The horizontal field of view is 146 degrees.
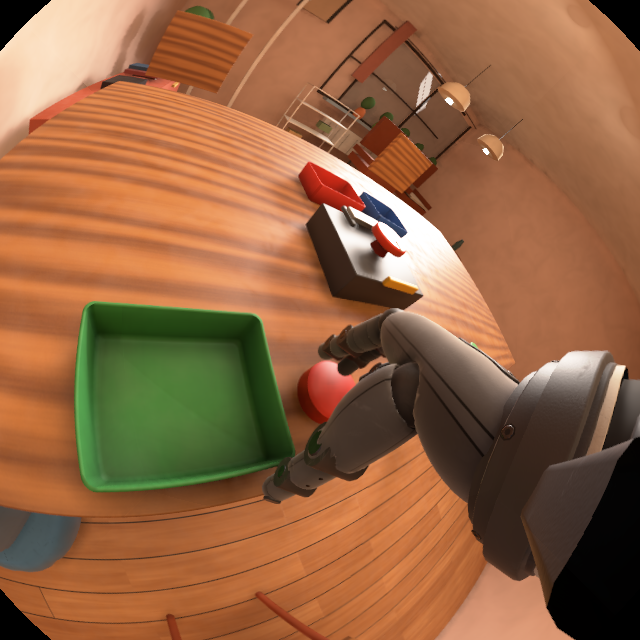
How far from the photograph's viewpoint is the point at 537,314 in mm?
2994

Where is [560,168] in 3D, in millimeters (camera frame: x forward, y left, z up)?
(2012, -3598, 2266)

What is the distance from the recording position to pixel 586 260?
7.432 ft

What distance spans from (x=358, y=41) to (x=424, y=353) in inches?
180.07

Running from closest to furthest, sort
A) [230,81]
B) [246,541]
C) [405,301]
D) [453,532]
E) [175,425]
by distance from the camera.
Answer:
1. [175,425]
2. [405,301]
3. [246,541]
4. [453,532]
5. [230,81]

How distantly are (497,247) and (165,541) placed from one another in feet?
16.970

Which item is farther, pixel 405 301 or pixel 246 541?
pixel 246 541

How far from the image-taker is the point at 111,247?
17.3 cm

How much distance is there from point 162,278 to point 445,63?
5.172 meters

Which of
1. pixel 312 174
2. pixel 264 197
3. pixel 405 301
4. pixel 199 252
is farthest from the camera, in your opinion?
pixel 312 174

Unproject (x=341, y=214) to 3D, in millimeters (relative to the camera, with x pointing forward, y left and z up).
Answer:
(383, -35, 171)

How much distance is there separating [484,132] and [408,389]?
626.7cm

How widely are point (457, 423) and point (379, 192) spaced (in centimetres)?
105.1

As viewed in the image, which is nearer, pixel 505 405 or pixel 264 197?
pixel 505 405

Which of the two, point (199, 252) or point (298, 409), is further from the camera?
point (199, 252)

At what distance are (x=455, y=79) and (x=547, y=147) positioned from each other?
2.066 m

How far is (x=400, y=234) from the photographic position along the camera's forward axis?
621mm

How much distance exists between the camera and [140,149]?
0.254 m

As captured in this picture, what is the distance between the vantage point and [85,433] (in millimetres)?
84

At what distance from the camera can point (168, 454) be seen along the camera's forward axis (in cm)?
12.9

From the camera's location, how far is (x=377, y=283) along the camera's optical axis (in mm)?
333

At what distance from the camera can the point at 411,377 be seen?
0.080m

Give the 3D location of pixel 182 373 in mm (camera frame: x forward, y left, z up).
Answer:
(166, 103, -40)
